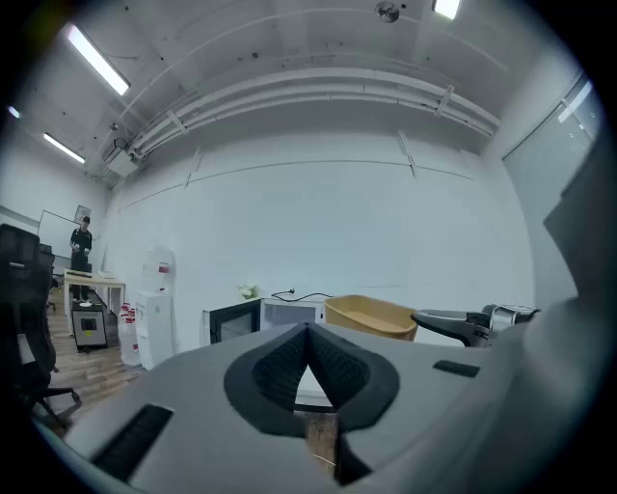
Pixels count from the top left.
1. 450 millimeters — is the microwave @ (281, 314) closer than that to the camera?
no
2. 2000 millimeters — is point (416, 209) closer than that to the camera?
yes
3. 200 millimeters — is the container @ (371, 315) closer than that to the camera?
no
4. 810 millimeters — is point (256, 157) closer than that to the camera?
no
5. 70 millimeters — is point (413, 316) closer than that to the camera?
no
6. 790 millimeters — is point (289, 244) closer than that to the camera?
no
